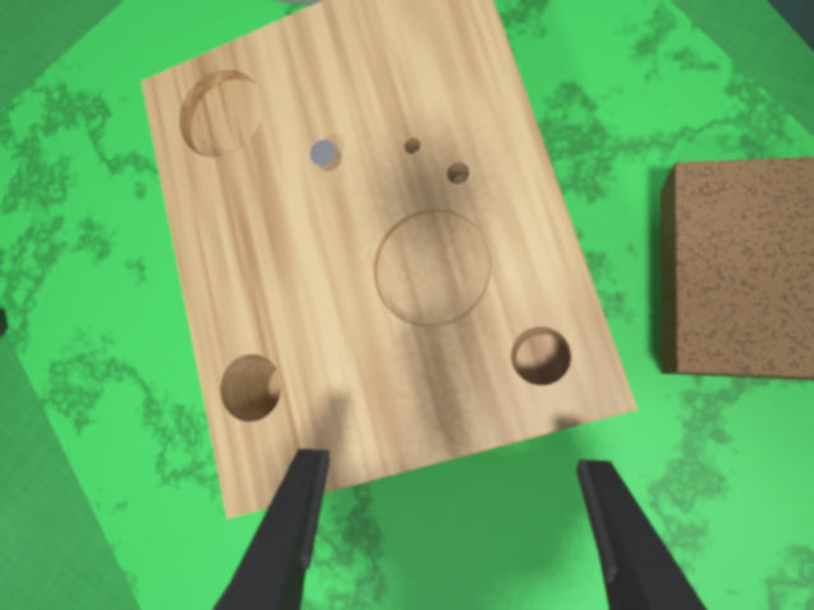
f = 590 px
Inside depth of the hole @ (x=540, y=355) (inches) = 1
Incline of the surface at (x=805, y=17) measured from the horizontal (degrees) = 90
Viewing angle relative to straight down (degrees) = 16
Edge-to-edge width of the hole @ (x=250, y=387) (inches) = 1
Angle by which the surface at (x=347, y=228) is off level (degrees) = 0
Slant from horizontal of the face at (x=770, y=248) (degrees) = 0
